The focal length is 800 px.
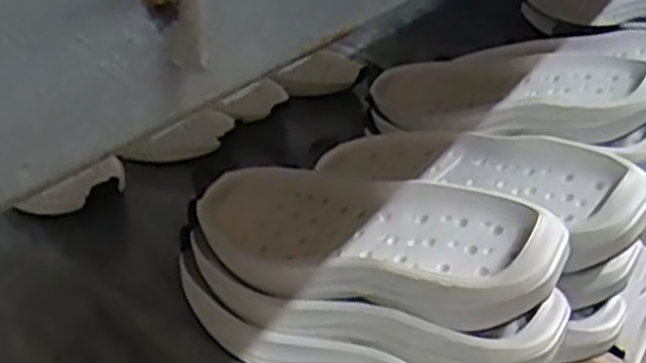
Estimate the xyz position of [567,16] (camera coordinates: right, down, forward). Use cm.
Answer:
(40.0, -27.0, 131.6)

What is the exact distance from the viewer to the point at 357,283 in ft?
1.725

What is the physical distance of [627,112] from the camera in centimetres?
72.6

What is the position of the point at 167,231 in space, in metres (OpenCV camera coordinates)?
(-0.139, 0.045, 0.714)

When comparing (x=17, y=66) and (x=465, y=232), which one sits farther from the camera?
(x=465, y=232)

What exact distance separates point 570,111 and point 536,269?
0.317 m

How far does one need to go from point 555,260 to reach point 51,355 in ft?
1.184

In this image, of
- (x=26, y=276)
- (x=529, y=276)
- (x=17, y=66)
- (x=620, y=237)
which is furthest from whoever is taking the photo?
(x=26, y=276)

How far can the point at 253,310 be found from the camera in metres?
0.577

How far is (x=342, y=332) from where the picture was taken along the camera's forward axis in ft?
1.775

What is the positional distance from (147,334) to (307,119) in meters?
0.421

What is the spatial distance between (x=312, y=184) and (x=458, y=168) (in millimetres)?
121

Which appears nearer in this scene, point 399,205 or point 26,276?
point 399,205

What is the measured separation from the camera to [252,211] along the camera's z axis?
0.628 meters

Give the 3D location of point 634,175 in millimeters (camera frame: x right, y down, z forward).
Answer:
(206, -4, 530)

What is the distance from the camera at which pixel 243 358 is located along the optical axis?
58.0 cm

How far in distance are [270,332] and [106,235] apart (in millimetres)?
222

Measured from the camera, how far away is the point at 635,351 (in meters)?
1.577

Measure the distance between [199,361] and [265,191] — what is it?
15.0cm

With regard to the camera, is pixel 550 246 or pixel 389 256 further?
pixel 389 256

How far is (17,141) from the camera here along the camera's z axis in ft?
0.276

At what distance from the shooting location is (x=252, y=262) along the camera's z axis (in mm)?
581

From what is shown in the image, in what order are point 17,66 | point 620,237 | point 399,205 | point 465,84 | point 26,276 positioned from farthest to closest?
1. point 465,84
2. point 26,276
3. point 399,205
4. point 620,237
5. point 17,66
